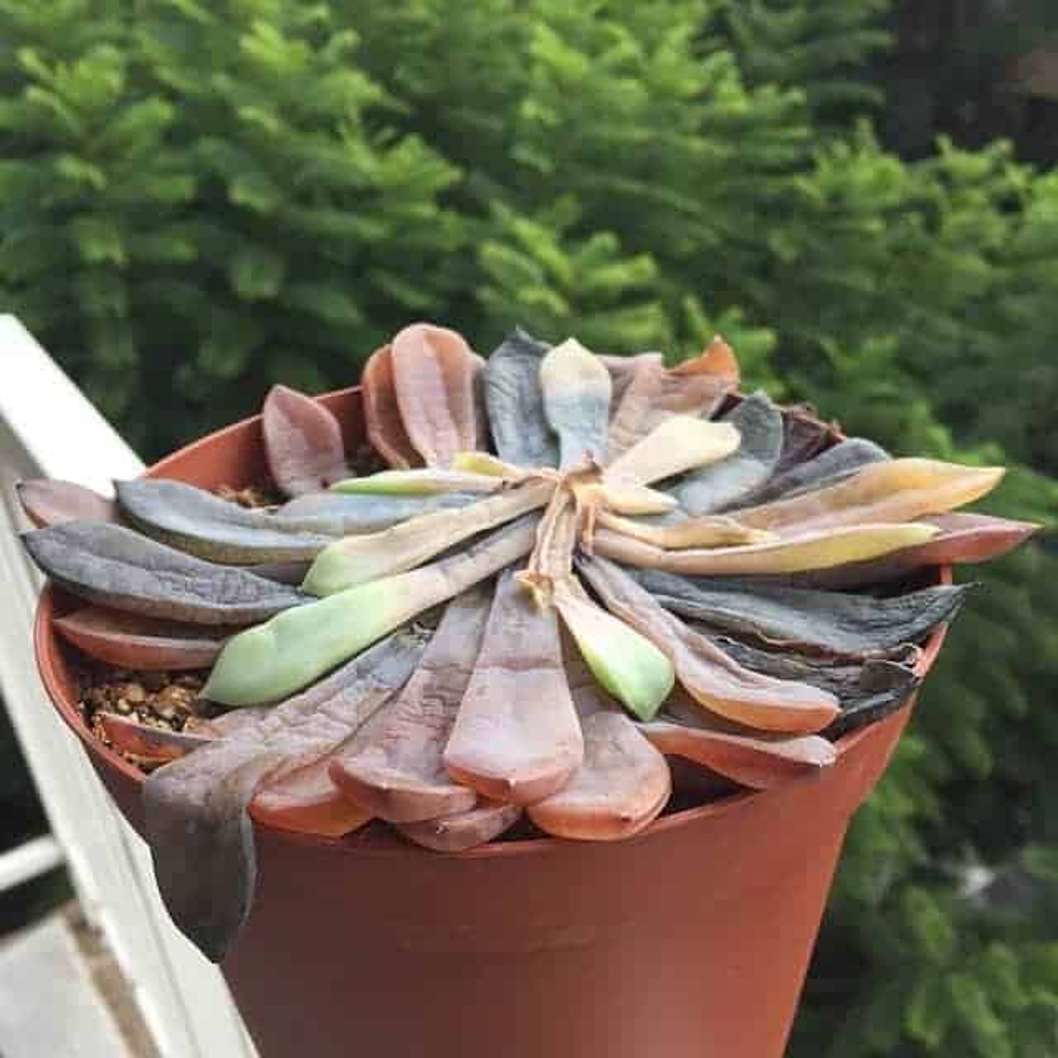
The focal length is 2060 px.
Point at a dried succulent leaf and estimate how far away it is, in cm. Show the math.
Position in the image: (807, 614)
Opposite edges: (635, 577), (949, 620)
Span in pixels = √((949 − 635)² + (620 − 577)²) = 317 px
Physical span ≈ 4.5 cm
Depth = focal length × physical span ÷ span in pixels = 2060 × 4.5 ÷ 317 = 29.2 cm
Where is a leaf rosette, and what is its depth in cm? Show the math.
Position in the image: (509, 605)
Opposite edges: (80, 647), (1022, 523)
Span in pixels = √((1022 − 80)² + (647 − 523)²) = 950 px
Physical span ≈ 13.7 cm
Depth = focal length × physical span ÷ span in pixels = 2060 × 13.7 ÷ 950 = 29.7 cm
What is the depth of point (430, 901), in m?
0.27
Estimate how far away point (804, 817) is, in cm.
28.0
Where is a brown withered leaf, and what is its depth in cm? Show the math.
Position in the image: (233, 779)
Opposite edges: (164, 898), (399, 633)
Span in pixels = √((399 − 164)² + (898 − 633)²) = 354 px
Physical span ≈ 4.5 cm
Depth = focal length × physical span ÷ span in pixels = 2060 × 4.5 ÷ 354 = 26.2 cm
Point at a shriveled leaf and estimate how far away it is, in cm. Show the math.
Position in the image: (771, 552)
Opposite edges: (599, 552), (936, 533)
Span in pixels = √((936 − 599)² + (552 − 533)²) = 338 px
Physical span ≈ 4.8 cm
Depth = focal length × physical span ÷ span in pixels = 2060 × 4.8 ÷ 338 = 29.3 cm
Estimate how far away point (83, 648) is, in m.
0.30
